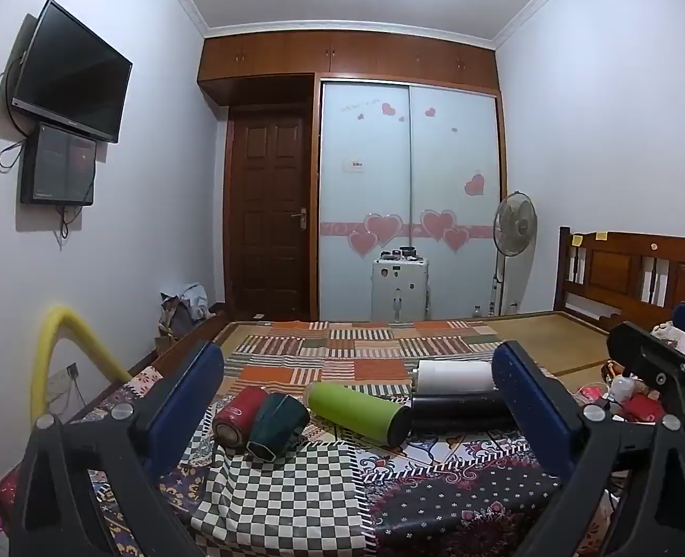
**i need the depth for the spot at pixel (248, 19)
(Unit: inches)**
75.2 in

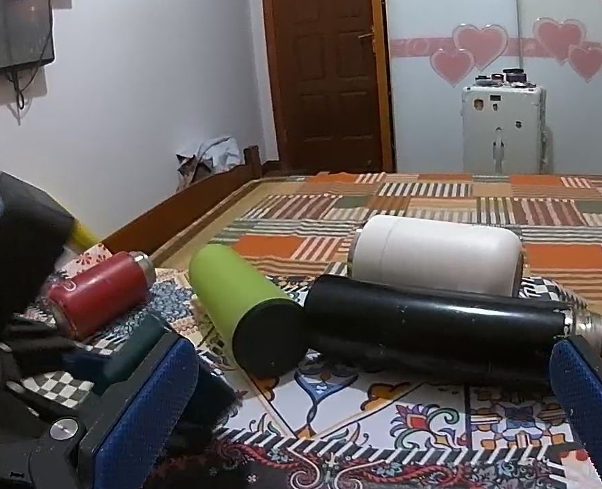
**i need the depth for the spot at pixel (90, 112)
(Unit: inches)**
59.3 in

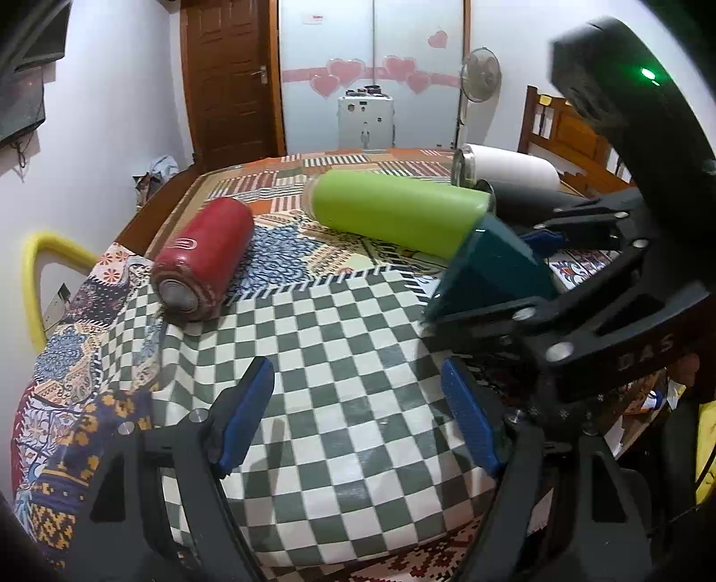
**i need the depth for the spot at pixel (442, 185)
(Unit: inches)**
8.4 in

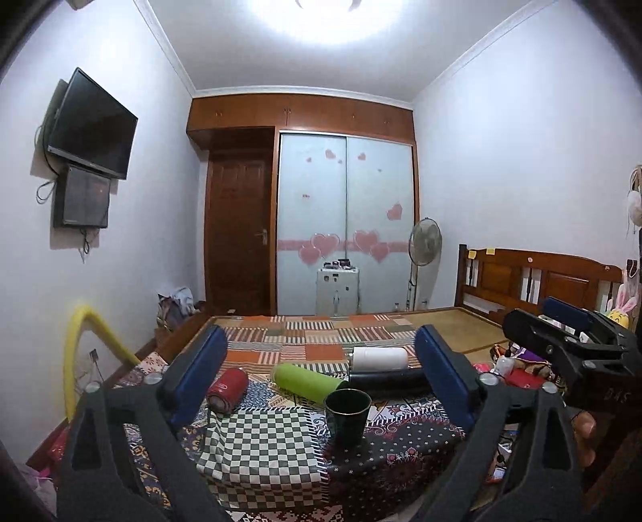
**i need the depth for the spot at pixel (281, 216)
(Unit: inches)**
93.7 in

